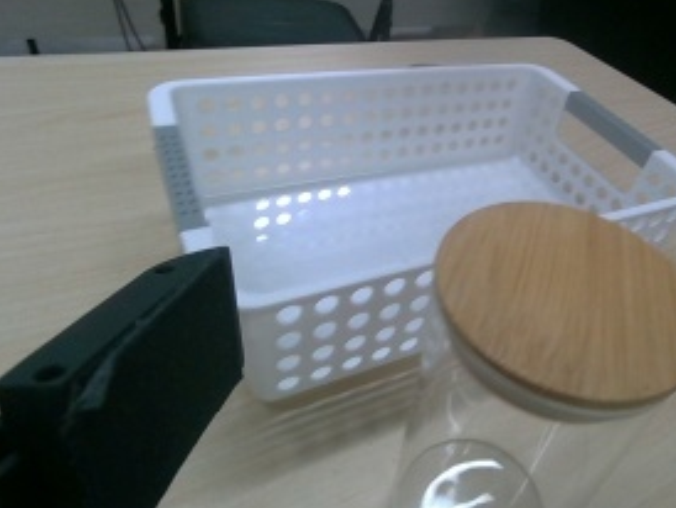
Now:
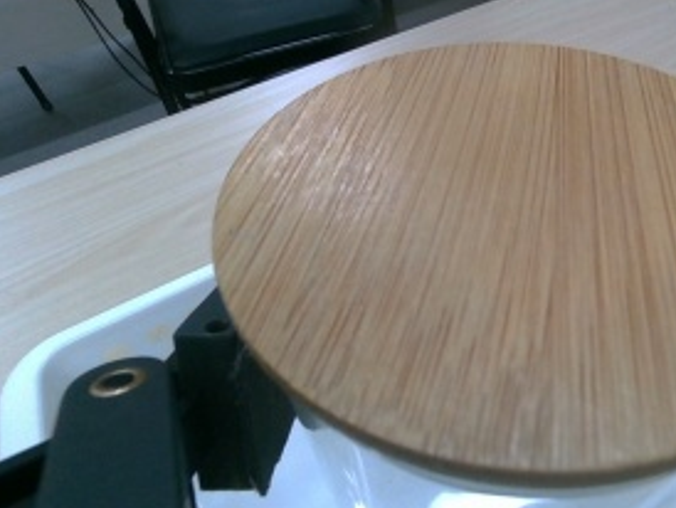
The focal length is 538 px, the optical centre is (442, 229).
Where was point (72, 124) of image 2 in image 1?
hidden
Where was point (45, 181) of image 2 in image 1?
[121, 63]
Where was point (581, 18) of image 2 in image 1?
[531, 62]
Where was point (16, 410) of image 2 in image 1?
[157, 100]
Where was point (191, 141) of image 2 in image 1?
[233, 65]
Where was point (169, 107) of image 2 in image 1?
hidden
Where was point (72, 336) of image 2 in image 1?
[188, 83]
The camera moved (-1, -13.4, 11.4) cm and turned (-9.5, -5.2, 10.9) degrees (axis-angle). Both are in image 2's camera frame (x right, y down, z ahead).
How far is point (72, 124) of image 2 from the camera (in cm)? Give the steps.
Same point in image 1: hidden, so can't triangulate
Depth by eye ≈ 146.1 cm
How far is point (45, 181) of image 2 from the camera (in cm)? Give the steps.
Same point in image 1: (121, 63)
Lens distortion: small
Without the rotation = (121, 63) rotated by (9.5, 5.2, -10.9) degrees = (135, 33)
Shift in y = 33 − 181 = -148 px
Pixels from centre = 33 − 229 = -196 px
Depth = (focal length × move down − pixels from centre × move ahead) ÷ shift = (538 × (-13.4) − (-196) × 11.4) ÷ (-148) = (-7209.2 − (-2234.4)) ÷ (-148) = -4974.8 ÷ (-148) = 33.6 cm
